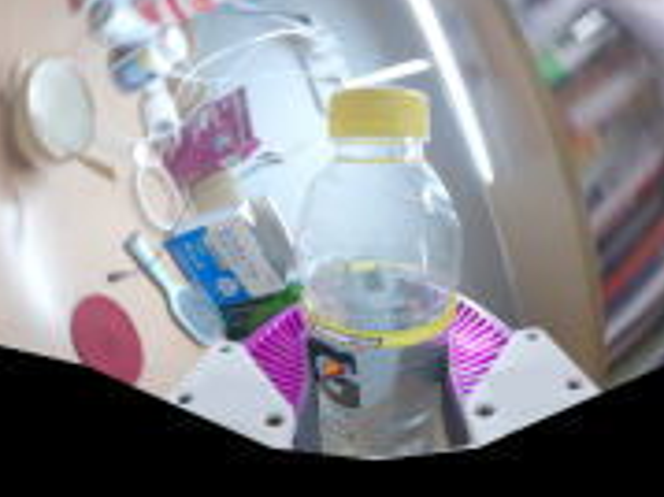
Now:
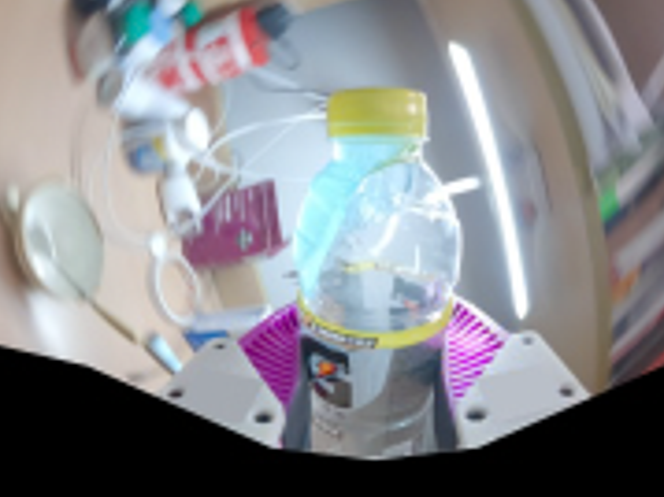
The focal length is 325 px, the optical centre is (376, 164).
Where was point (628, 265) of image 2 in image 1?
[584, 121]
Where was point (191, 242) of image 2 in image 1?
[171, 155]
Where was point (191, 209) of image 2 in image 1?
[171, 121]
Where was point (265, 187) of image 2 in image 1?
[237, 94]
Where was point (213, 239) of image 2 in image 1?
[191, 148]
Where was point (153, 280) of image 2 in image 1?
[135, 185]
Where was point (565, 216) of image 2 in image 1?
[503, 64]
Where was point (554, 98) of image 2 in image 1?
out of view
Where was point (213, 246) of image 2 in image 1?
[191, 156]
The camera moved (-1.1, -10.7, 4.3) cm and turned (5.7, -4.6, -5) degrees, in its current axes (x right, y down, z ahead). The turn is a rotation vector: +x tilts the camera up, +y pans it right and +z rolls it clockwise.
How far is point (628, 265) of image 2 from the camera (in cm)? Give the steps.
Same point in image 1: (584, 121)
Lens distortion: too large to triangulate
Depth ≈ 25.2 cm
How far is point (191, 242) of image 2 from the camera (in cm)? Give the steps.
Same point in image 1: (171, 155)
Lens distortion: too large to triangulate
Depth ≈ 40.8 cm
